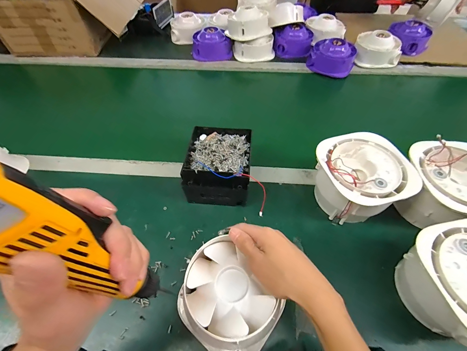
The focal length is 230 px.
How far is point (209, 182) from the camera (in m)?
0.41
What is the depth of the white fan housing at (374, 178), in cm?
40.6
